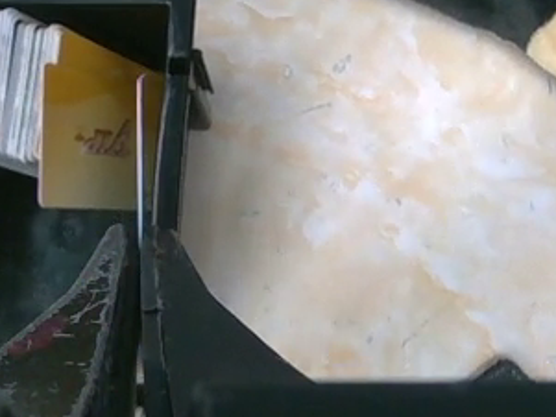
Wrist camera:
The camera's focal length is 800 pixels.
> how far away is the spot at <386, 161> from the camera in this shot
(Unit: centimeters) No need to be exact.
37 centimeters.
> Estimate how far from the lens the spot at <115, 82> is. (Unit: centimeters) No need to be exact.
32 centimeters.
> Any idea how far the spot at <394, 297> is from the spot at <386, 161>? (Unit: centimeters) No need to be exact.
6 centimeters.
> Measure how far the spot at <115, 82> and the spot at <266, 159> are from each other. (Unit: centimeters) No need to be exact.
8 centimeters.
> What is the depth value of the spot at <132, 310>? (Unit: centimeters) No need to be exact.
10 centimeters.
